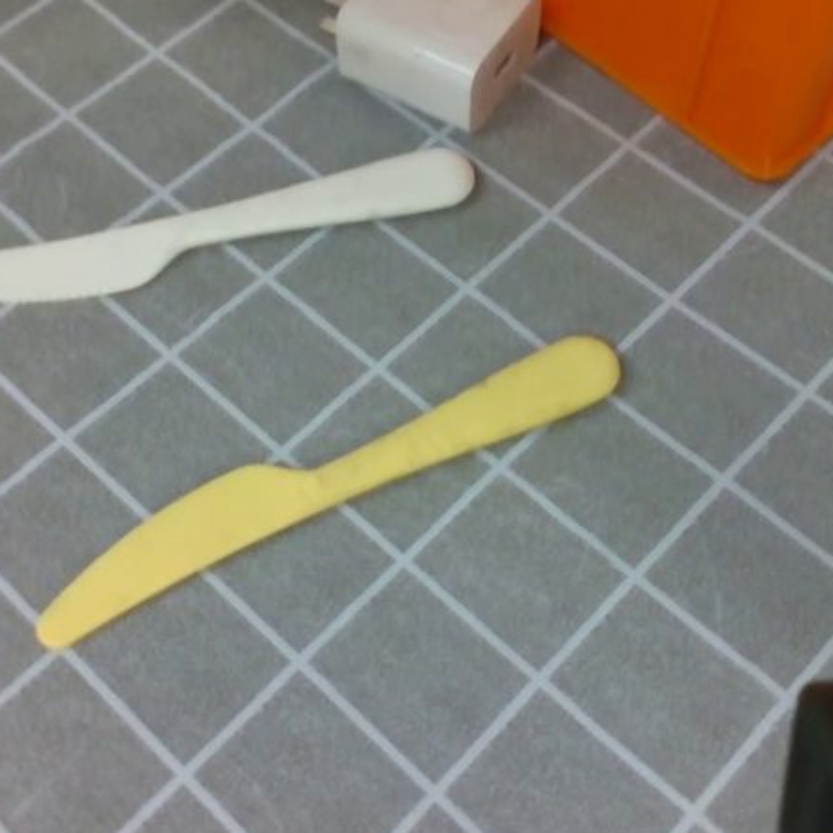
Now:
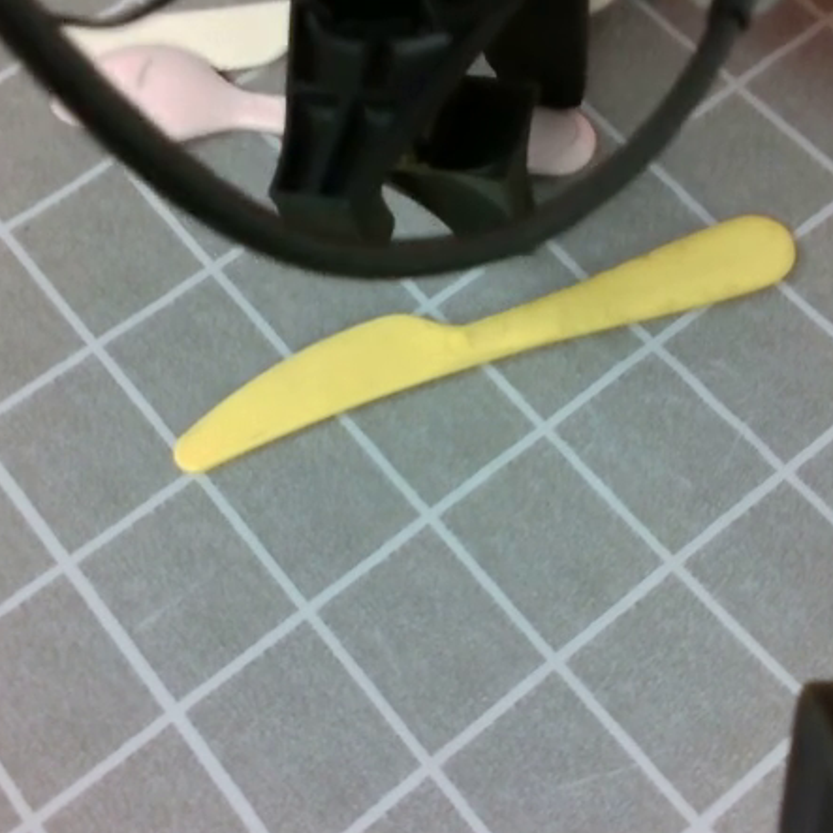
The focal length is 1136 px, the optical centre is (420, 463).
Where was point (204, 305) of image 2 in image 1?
[57, 478]
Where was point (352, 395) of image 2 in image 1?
[212, 551]
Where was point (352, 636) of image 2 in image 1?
[231, 795]
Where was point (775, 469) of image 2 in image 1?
[625, 574]
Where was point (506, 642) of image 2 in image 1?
[385, 780]
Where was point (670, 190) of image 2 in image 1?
[500, 320]
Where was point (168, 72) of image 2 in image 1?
[7, 253]
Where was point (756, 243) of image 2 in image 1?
[583, 362]
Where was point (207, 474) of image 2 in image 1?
[73, 648]
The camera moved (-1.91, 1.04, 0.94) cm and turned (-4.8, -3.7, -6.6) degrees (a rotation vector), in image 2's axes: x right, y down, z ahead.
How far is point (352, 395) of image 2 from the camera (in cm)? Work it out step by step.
Same point in image 1: (212, 551)
Lens distortion: small
Without the rotation = (212, 551) rotated by (4.8, 3.7, 6.6) degrees = (284, 435)
Parallax in x = 284 − 352 = -68 px
Pixels from centre = 284 − 420 = -136 px
Depth = (focal length × move right − pixels from centre × move ahead) ÷ parallax = (1136 × (-1.91) − (-136) × 0.94) ÷ (-68) = (-2169.76 − (-127.84)) ÷ (-68) = -2041.92 ÷ (-68) = 30.0 cm
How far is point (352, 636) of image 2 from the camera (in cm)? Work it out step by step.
Same point in image 1: (231, 795)
Lens distortion: small
Without the rotation = (231, 795) rotated by (4.8, 3.7, 6.6) degrees = (278, 673)
Parallax in x = 278 − 352 = -74 px
Pixels from centre = 278 − 420 = -142 px
Depth = (focal length × move right − pixels from centre × move ahead) ÷ parallax = (1136 × (-1.91) − (-142) × 0.94) ÷ (-74) = (-2169.76 − (-133.48)) ÷ (-74) = -2036.28 ÷ (-74) = 27.5 cm
